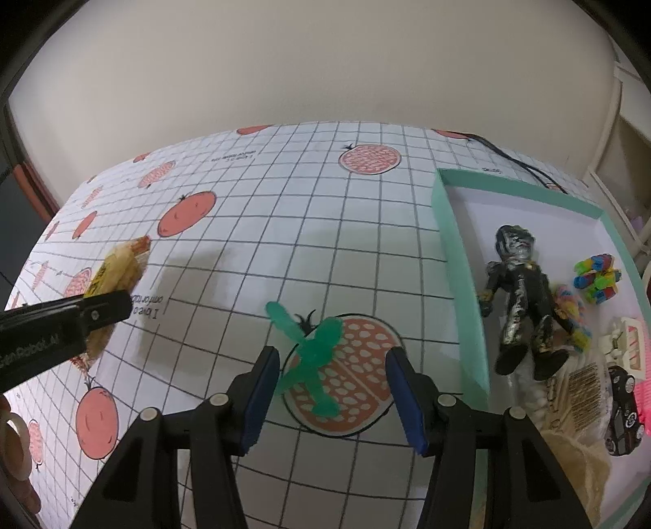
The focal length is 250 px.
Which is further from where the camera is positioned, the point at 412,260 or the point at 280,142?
the point at 280,142

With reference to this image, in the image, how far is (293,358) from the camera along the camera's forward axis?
0.131 m

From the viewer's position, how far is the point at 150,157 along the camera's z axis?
0.350 metres

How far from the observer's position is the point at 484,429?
6.0cm

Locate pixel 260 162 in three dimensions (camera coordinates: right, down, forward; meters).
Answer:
(-0.079, -0.142, 0.252)

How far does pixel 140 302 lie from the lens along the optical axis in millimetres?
161

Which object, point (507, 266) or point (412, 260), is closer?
point (507, 266)

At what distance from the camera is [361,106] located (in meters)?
0.330

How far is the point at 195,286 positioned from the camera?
16.4 centimetres

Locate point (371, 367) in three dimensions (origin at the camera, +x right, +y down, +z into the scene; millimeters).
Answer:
(22, 42, 125)

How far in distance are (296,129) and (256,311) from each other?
0.915 feet

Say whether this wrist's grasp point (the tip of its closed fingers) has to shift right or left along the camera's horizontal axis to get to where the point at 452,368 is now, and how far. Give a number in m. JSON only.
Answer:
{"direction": "right", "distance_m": 0.065}

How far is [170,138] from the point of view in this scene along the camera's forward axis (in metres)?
0.392

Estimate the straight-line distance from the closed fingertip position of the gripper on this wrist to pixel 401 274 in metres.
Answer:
0.067

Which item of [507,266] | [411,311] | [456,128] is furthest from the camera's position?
[456,128]

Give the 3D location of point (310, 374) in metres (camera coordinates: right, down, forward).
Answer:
(-0.010, 0.046, 0.125)

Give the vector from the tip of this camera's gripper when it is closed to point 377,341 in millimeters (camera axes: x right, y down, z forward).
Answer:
(25, -7, 3)

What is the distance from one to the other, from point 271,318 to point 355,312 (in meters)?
0.049

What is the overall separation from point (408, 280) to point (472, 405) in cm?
8.5

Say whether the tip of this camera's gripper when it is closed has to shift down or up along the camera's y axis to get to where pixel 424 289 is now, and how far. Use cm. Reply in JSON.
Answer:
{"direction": "up", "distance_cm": 3.5}

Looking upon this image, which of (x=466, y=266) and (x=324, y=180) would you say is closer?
(x=466, y=266)

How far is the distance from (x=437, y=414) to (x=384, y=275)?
3.88 inches

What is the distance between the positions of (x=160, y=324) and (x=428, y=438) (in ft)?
0.575

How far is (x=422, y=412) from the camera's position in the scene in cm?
7.0

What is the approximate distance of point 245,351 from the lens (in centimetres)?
13.5

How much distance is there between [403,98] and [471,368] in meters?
0.396

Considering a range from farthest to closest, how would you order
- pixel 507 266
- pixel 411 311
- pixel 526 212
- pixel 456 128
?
pixel 456 128, pixel 526 212, pixel 411 311, pixel 507 266
